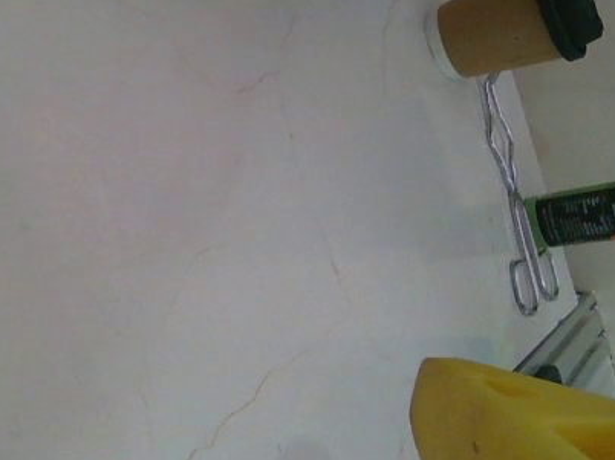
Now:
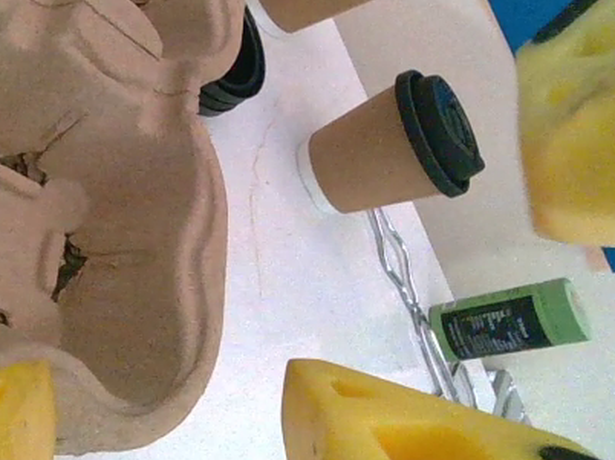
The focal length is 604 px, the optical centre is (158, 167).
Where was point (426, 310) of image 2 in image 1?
[522, 193]
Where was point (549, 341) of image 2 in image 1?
out of view
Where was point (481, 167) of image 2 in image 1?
[598, 34]
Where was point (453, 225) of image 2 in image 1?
[560, 147]
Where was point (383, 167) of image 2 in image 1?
[507, 25]
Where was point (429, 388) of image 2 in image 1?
[514, 254]
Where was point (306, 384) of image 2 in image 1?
on the gripper
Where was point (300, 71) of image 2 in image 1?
out of view
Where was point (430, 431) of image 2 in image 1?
on the gripper
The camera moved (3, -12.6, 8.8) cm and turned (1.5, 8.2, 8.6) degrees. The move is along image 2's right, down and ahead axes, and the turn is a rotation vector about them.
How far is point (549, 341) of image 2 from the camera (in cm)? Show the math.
In image 1: out of view, so can't triangulate
Depth by eye ≈ 45.8 cm
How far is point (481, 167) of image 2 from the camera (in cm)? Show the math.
In image 1: (598, 34)
Lens distortion: too large to triangulate
Depth by eye ≈ 38.1 cm
